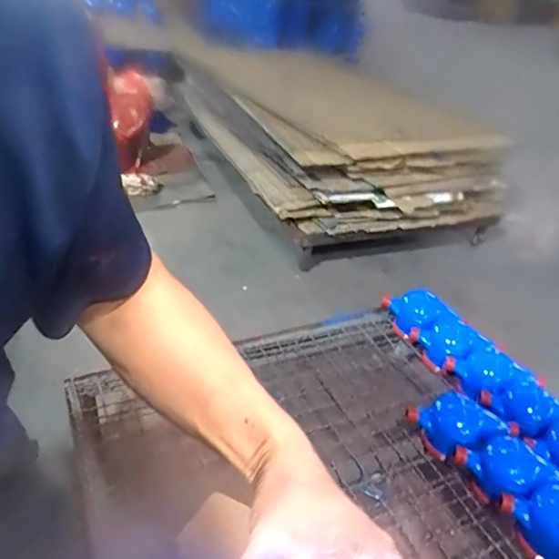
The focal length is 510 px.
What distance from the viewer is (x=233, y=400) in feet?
1.17

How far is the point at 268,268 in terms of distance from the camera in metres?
1.41

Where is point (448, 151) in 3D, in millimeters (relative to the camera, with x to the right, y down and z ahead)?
(471, -357, 1436)

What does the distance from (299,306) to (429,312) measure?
424 millimetres

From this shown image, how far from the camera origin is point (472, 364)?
0.86 m

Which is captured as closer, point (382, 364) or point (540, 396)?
point (540, 396)

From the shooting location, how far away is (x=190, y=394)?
1.194 ft

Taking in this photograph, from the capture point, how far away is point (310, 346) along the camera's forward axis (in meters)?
0.96

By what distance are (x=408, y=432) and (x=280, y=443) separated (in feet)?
1.75

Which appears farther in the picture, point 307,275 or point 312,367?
point 307,275

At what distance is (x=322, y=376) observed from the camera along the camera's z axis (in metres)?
0.93

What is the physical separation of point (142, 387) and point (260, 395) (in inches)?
3.69

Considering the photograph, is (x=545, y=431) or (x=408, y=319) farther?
(x=408, y=319)

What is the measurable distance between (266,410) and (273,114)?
54.57 inches

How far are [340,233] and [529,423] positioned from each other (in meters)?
0.74

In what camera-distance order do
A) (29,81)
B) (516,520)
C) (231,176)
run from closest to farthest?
(29,81) → (516,520) → (231,176)

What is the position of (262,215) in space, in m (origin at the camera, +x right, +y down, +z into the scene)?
(-0.059, -0.224, 1.797)

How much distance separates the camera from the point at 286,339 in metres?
0.97

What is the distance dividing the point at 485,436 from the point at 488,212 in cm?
98.9

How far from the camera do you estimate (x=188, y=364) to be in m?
0.37

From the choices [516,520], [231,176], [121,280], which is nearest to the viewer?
[121,280]

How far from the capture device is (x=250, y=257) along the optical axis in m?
1.44

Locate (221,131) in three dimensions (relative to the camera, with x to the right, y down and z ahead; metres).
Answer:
(-0.205, -0.525, 1.826)
